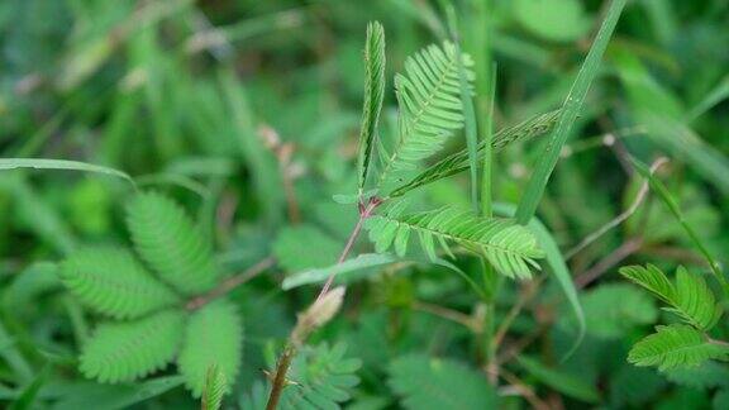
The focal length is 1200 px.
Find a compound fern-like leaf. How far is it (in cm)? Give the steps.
Location: (462, 232)
Endpoints: (367, 222), (541, 251)
Span in the image = √((541 - 367)² + (251 - 222)²) = 176 px
Real span ≈ 4.2 cm
Distance = focal length × real span / span in the image = 1200 × 4.2 / 176 = 28.6 cm
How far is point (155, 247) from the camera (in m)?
0.35
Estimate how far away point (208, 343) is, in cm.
34.0
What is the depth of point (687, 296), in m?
0.30
